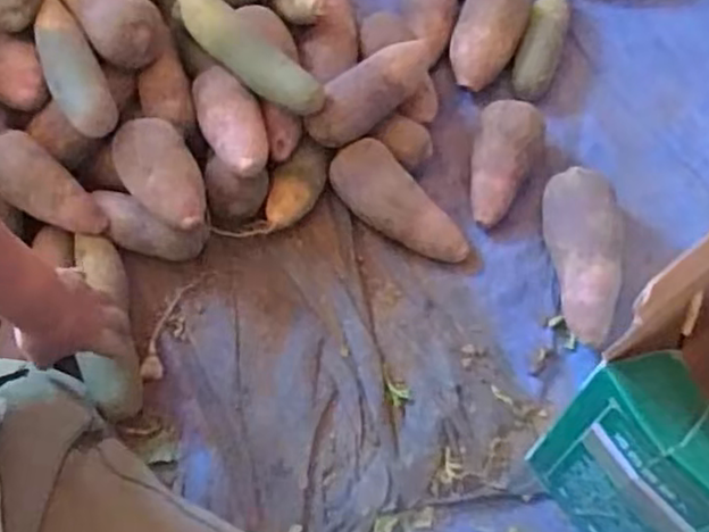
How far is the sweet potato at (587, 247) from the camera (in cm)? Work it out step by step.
Opposite edges: (565, 169), (605, 348)
Real size: about 19.7 cm
Size in pixels = sqrt((605 - 565)^2 + (348 - 169)^2) = 183 px
Focal length: about 770 px
Distance from the camera = focal length * real size / size in pixels = 770 * 19.7 / 183 = 82.9 cm
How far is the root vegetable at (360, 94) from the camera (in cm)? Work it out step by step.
Opposite edges: (309, 135), (428, 56)
Real size: about 16.4 cm
Size in pixels = sqrt((428 - 309)^2 + (135 - 56)^2) = 143 px
Distance from the camera = focal length * real size / size in pixels = 770 * 16.4 / 143 = 88.3 cm
